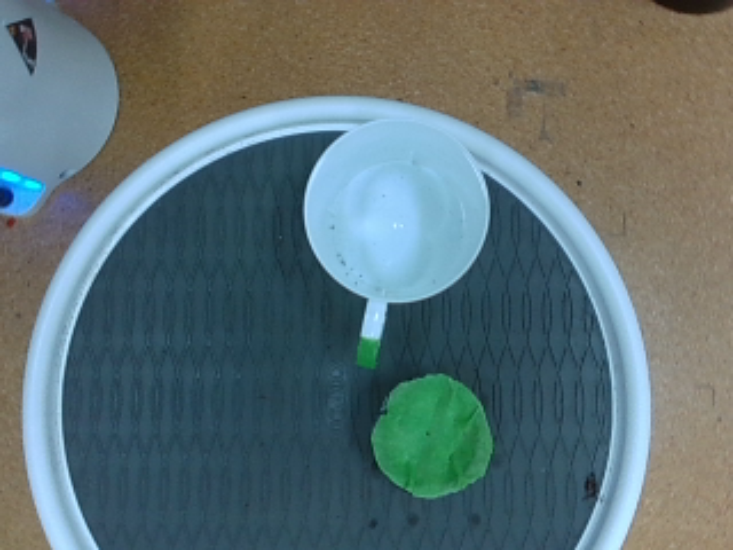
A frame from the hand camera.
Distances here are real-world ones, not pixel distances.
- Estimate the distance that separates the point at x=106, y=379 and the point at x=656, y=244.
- About 39.3 cm.
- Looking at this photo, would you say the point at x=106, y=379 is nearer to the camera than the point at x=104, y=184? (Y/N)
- Y.
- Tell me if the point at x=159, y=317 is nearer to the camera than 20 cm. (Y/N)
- N.
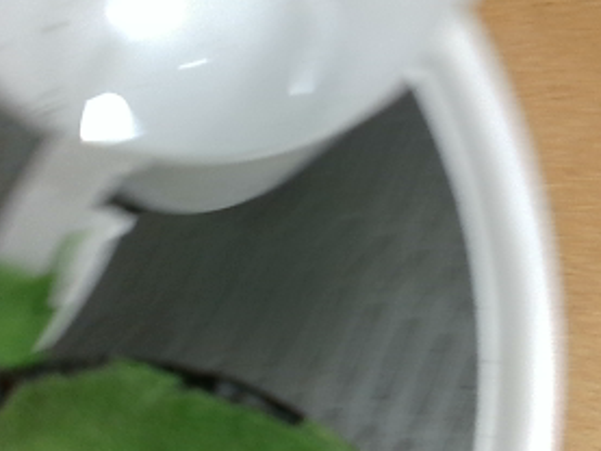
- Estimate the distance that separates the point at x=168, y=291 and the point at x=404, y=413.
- About 6.5 cm.
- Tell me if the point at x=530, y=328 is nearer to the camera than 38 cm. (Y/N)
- Y.
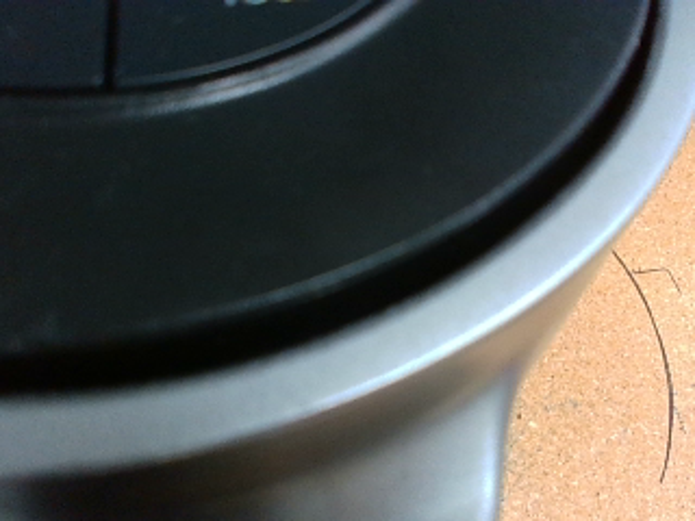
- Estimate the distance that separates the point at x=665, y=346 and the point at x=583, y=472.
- About 9.3 cm.
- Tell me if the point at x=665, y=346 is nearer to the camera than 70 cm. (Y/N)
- Y.
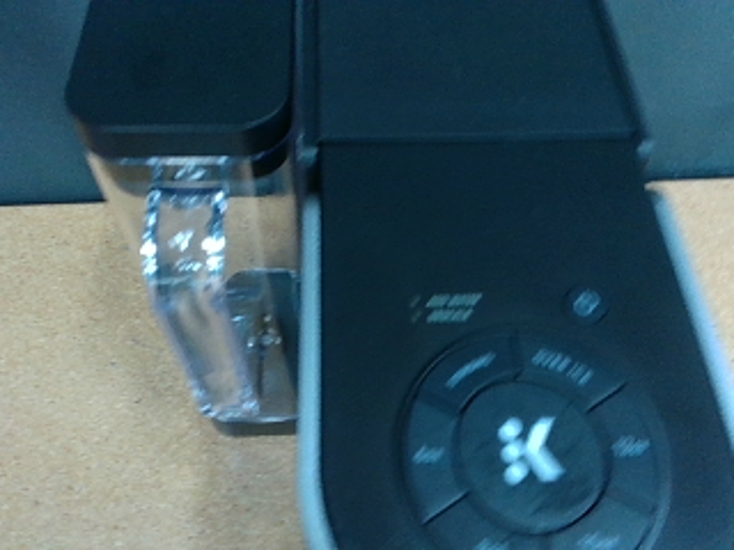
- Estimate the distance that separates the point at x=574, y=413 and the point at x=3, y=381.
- About 45.8 cm.
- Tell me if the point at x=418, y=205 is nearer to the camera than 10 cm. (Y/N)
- N.
